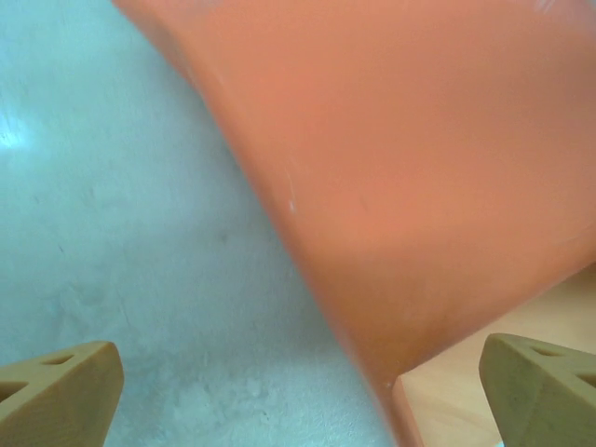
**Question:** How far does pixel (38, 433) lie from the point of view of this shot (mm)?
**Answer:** 67mm

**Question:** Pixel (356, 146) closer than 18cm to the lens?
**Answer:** Yep

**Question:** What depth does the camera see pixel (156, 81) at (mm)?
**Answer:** 217mm

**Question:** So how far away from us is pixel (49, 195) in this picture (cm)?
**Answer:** 20.0cm

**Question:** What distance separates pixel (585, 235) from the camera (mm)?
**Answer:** 115mm

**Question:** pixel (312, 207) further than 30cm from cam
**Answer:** Nope

